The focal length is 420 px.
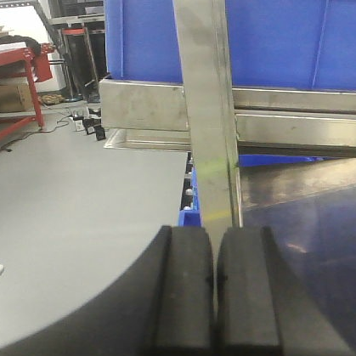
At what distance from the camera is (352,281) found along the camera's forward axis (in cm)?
33.2

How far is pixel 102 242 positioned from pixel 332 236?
5.738 ft

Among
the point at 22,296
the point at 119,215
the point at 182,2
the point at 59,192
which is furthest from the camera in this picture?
the point at 59,192

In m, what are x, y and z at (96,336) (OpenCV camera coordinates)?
(-0.013, 0.025, 0.069)

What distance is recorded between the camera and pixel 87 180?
2.804 meters

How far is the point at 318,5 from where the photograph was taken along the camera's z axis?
22.56 inches

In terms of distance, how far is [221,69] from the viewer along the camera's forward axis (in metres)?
0.533

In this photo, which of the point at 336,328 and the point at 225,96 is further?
the point at 225,96

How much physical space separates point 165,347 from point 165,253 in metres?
0.028

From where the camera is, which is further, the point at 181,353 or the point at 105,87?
the point at 105,87

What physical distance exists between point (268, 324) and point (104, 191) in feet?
8.395

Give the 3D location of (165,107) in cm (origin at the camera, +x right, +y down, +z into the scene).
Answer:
(-1.7, -10.2, 60.3)

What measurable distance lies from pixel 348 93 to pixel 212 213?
0.263 meters

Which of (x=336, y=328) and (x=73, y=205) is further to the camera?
(x=73, y=205)

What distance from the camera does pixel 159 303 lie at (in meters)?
0.083

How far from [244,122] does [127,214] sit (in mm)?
1764

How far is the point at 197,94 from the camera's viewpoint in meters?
0.546

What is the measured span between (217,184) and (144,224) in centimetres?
157.8

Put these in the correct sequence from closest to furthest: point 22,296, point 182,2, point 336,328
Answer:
point 336,328 → point 182,2 → point 22,296

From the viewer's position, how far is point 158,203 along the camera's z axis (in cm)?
234.4

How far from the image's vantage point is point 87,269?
72.46 inches

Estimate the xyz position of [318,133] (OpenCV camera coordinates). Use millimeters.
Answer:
(195, -62, 569)

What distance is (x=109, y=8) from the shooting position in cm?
60.3
